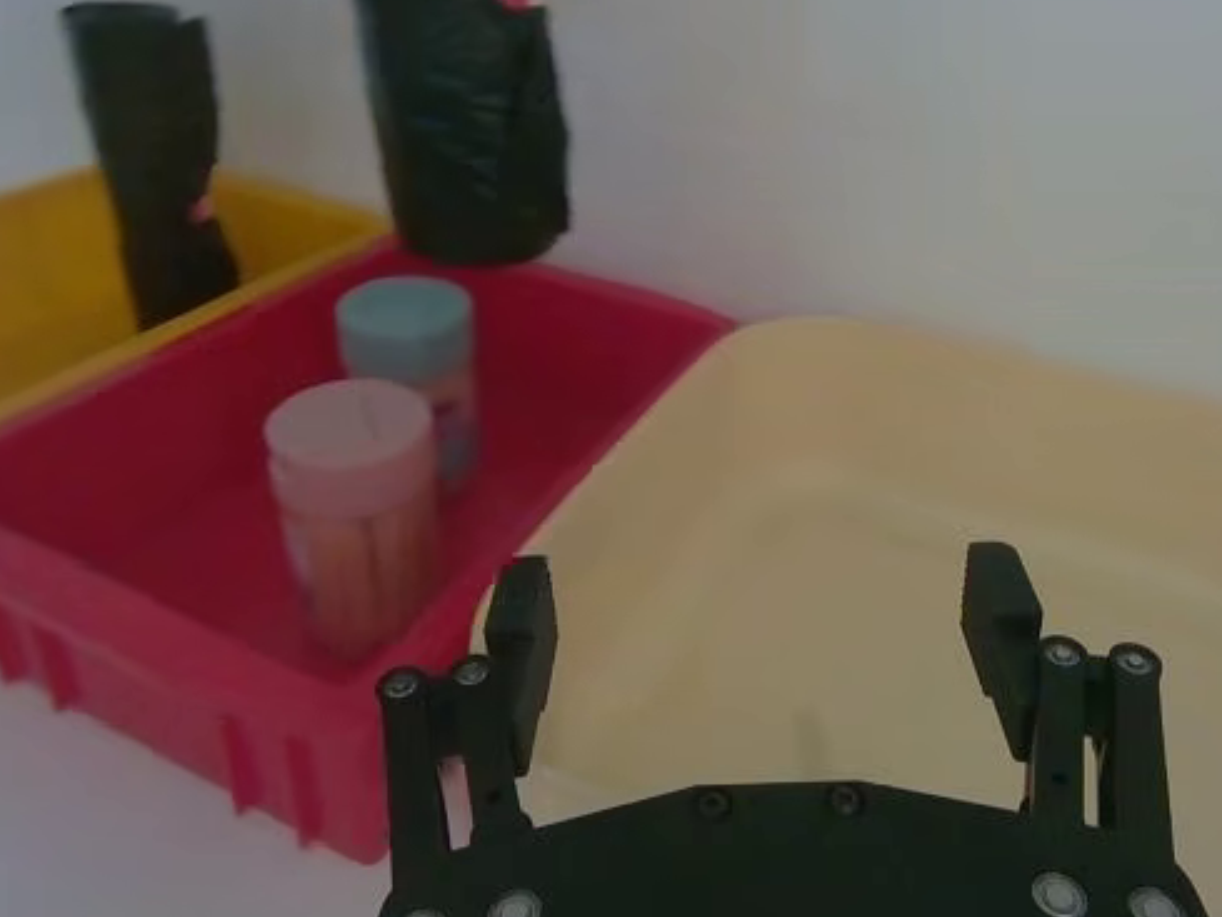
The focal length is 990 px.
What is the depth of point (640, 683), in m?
0.335
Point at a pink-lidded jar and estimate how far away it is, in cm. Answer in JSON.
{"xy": [348, 441], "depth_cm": 30.2}
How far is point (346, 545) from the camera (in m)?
0.304
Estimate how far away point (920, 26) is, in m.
0.363
